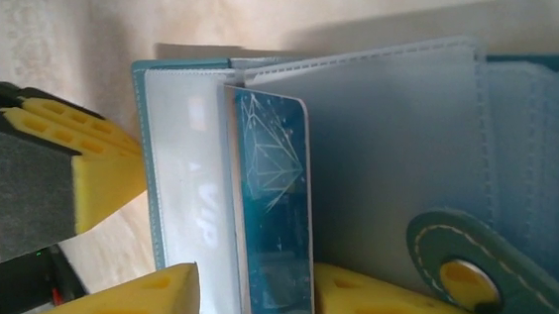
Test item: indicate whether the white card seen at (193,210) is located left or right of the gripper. Left.
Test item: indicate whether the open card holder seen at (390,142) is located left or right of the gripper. Right.
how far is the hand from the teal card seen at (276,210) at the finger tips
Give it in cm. Around 2.3 centimetres.
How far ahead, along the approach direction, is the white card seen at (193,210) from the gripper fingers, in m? Around 0.044 metres.
